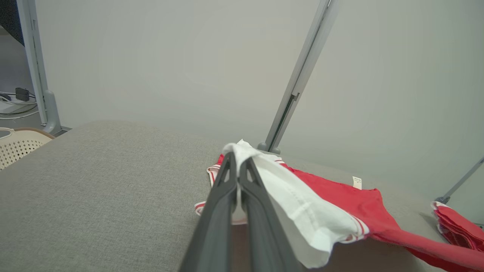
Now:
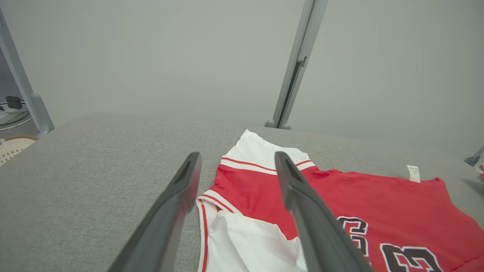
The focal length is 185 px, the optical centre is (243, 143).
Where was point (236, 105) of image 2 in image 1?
[234, 126]
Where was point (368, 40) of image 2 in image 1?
[352, 85]
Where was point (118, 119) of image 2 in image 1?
[132, 128]
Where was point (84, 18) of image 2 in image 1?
[111, 34]
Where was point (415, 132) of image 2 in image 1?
[391, 169]
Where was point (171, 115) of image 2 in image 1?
[173, 127]
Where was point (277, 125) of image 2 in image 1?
[268, 148]
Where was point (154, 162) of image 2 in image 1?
[162, 168]
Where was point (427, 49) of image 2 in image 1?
[403, 98]
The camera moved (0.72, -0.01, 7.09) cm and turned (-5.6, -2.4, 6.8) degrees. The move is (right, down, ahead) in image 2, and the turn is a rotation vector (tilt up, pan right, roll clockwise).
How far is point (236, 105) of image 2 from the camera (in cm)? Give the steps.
In image 1: (234, 126)
Lens distortion: small
Without the rotation = (234, 126) rotated by (5.6, 2.4, -6.8) degrees = (239, 108)
Shift in x = 239 - 236 = 3 px, too small to triangulate
Estimated depth ≈ 75.6 cm
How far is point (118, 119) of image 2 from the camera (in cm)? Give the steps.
In image 1: (132, 128)
Lens distortion: small
Without the rotation = (132, 128) rotated by (5.6, 2.4, -6.8) degrees = (139, 123)
Shift in x = 139 - 118 = 21 px
Pixels from centre = 139 - 243 = -104 px
Depth = (focal length · move right - pixels from centre · move ahead) / shift = (185 · 0.72 - (-104) · 7.09) / 21 = (133.2 - (-737.36)) / 21 = 870.56 / 21 = 41.5 cm
